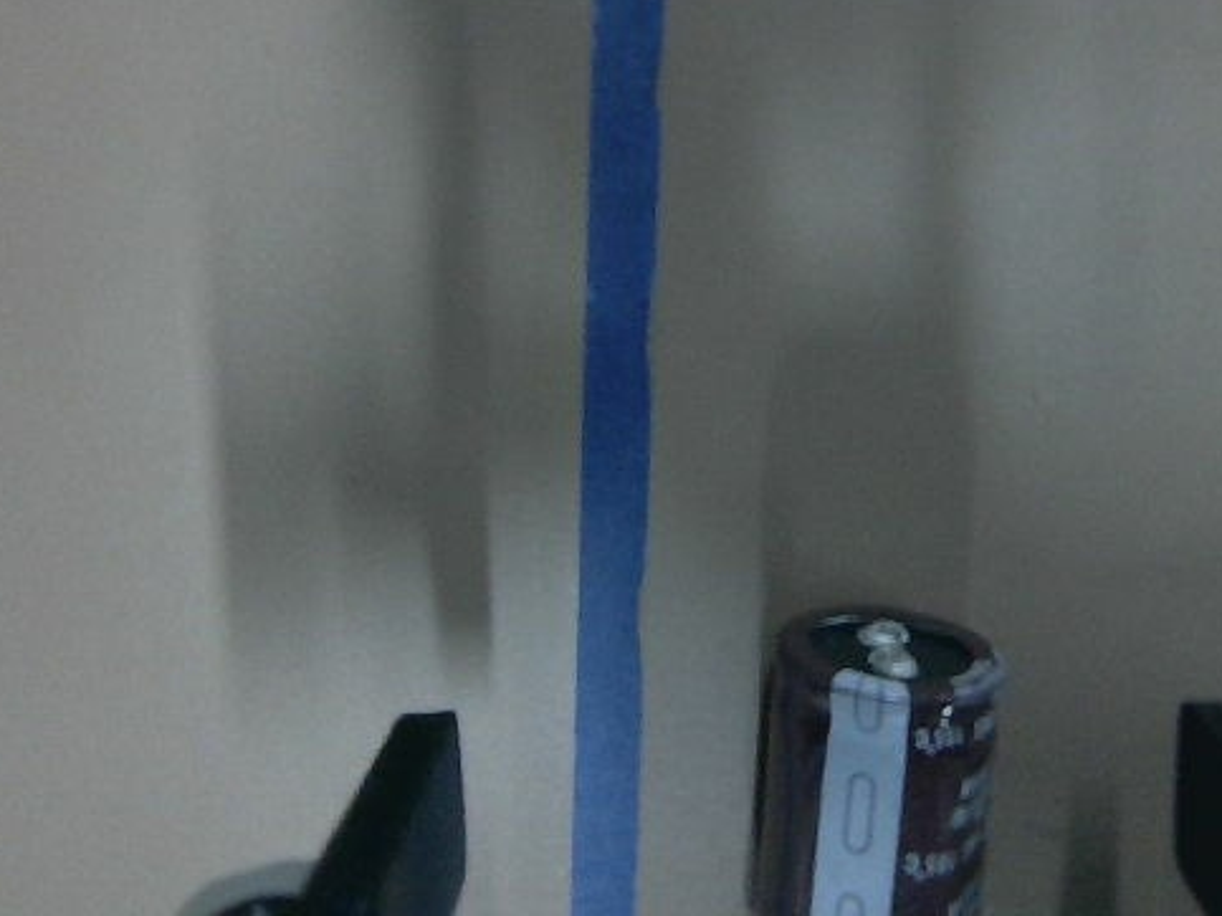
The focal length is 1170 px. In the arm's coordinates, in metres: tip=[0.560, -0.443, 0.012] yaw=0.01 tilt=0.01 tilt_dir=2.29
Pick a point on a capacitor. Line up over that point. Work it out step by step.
Capacitor: pixel (884, 775)
Going straight down, the gripper lands at: (808, 733)
Error right in the image ≈ 0.007 m
Error up in the image ≈ 0.004 m
Image right, in the arm's axes = (cos(yaw), sin(yaw)) = (cos(0.01), sin(0.01)) = (1.000, 0.010)
Image up, in the arm's axes = (-sin(yaw), cos(yaw)) = (-0.010, 1.000)
Move = error right * image right + error up * image up = 0.007 * (1.000, 0.010) + 0.004 * (-0.010, 1.000) = (0.007, 0.004) m
New position = tip + move = (0.560, -0.443) + (0.007, 0.004) = (0.567, -0.439) m
Distance to move = sqrt(0.007^2 + 0.004^2) = 0.008 m
Lined up before moving (within 0.02 m)? 0.008 < 0.02, so yes
